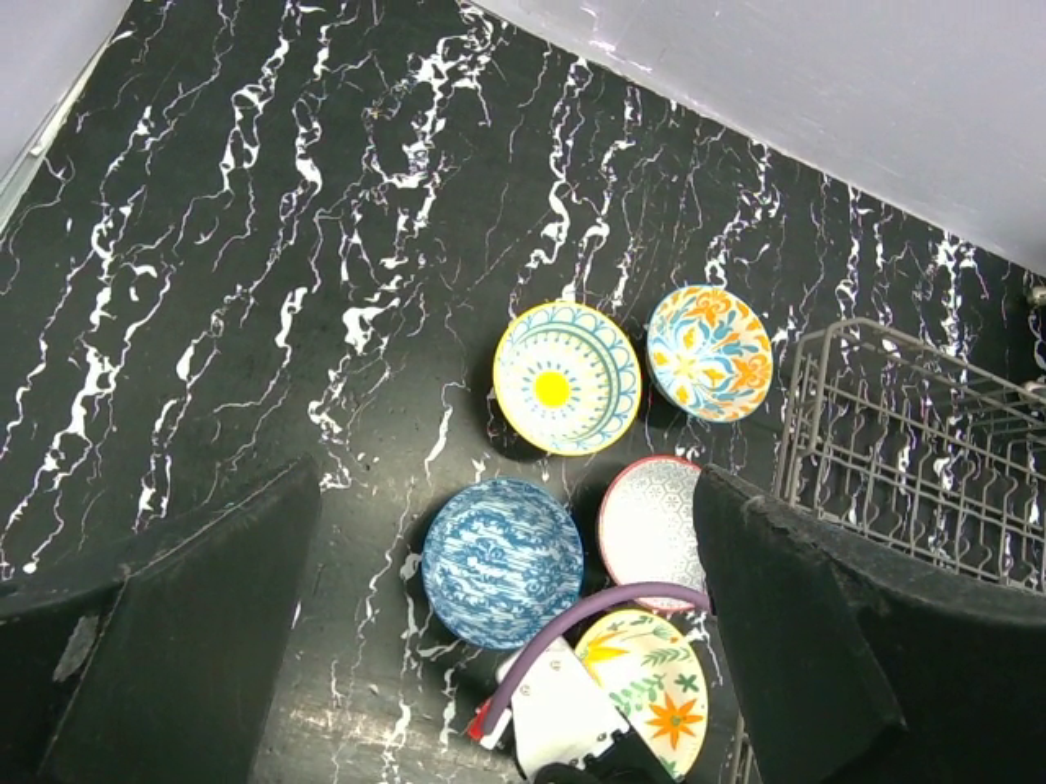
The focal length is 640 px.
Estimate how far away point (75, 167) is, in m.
0.478
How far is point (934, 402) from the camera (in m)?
0.676
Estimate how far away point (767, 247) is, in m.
0.656
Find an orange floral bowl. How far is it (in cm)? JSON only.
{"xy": [710, 355], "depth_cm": 59.1}
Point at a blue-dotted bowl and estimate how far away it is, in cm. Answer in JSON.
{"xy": [502, 562], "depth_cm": 49.8}
